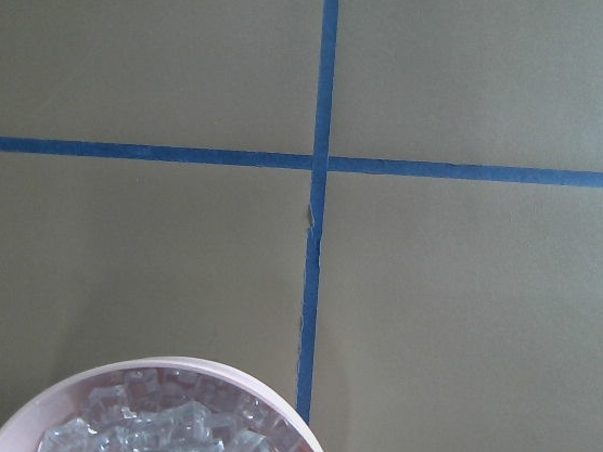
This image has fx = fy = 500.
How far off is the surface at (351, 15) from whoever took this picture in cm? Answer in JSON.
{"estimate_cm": 34.7}
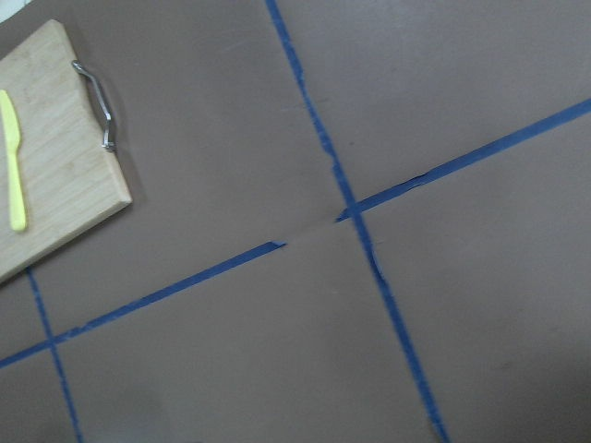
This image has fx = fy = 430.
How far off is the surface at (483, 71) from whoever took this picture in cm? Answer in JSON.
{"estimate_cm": 36.3}
